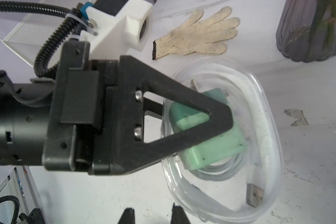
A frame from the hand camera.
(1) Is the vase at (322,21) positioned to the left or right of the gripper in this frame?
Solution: Right.
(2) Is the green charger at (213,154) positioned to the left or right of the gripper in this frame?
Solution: Right.
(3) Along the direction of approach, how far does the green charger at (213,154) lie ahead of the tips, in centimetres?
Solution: 3.1 centimetres.
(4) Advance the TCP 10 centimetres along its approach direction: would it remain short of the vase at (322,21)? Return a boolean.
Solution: True
